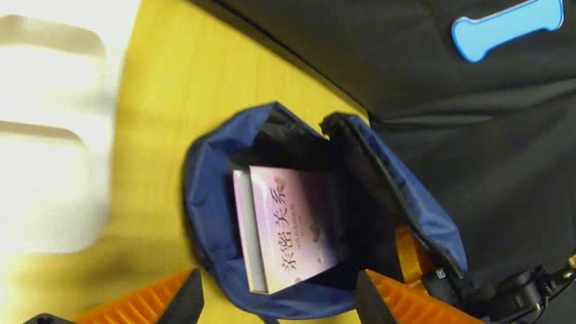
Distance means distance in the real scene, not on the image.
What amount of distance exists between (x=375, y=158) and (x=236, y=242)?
19.6cm

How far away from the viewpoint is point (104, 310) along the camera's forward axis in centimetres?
8.8

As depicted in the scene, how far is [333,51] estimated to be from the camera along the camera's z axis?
57.0cm

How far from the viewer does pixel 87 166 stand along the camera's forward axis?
150 mm

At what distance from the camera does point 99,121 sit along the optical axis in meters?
0.156

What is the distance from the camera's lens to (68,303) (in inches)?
8.07

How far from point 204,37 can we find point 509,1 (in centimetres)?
55.2

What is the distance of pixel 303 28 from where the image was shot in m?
0.506

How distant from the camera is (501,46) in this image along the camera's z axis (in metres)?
0.477

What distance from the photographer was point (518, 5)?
34.7cm

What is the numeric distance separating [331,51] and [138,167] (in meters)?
0.448

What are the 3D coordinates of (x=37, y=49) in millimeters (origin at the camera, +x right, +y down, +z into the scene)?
(-154, -76, 125)

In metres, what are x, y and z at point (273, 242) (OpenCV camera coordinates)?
(-0.015, 0.098, 0.313)

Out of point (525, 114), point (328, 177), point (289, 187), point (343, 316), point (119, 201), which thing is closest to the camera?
point (119, 201)

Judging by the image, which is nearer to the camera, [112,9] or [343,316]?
[112,9]

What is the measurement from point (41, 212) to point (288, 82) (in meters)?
0.553

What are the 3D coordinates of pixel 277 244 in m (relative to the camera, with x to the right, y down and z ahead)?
(-0.011, 0.102, 0.316)

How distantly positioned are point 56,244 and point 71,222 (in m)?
0.018

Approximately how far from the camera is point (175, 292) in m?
0.113

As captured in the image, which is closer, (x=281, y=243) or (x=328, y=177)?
(x=281, y=243)

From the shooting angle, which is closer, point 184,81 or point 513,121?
point 184,81

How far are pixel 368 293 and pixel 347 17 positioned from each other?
492 mm

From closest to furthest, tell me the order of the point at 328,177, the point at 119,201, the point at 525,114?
1. the point at 119,201
2. the point at 328,177
3. the point at 525,114
